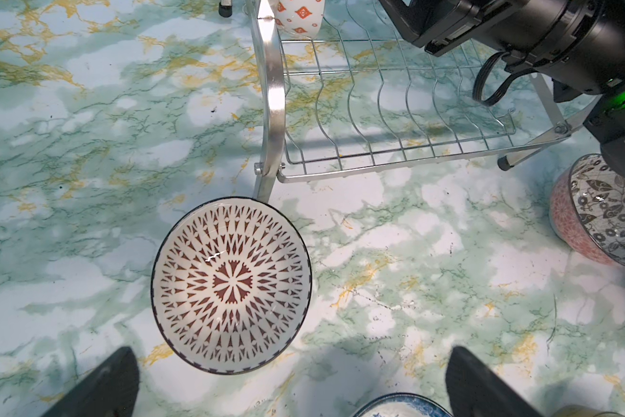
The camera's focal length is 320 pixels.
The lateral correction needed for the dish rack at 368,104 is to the right.
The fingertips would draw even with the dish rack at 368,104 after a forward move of 32.5 centimetres.
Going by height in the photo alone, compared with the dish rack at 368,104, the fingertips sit lower.
